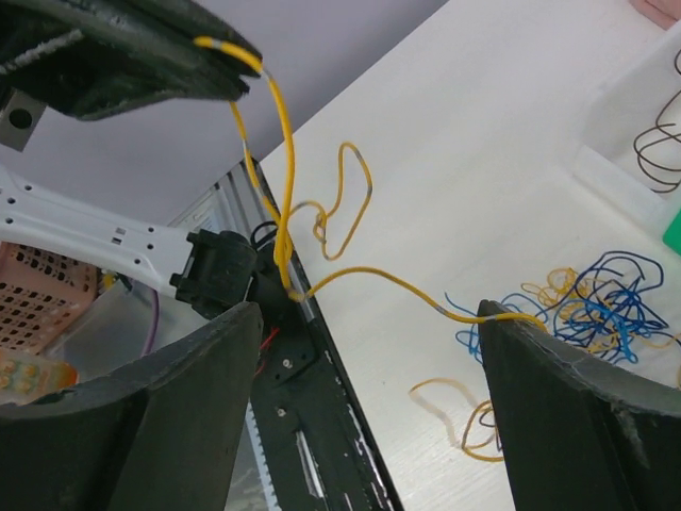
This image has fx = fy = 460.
The spot at pixel column 46, row 315 is at a depth of 815 mm.
The real-world distance between the spot at pixel column 127, row 153 and the spot at pixel column 449, row 194 is approximately 499 mm.
Of the spot at pixel column 449, row 194 and the spot at pixel column 424, row 72, the one with the larger depth is the spot at pixel column 424, row 72.
The camera sees the spot at pixel column 250, row 115 at a depth of 744 mm.
As the crow flies, the spot at pixel column 93, row 146 to the spot at pixel column 250, row 115 is 233 mm.
In this photo, of the spot at pixel column 93, row 146 and the spot at pixel column 330, row 245, the one closer to the camera is the spot at pixel column 330, row 245.
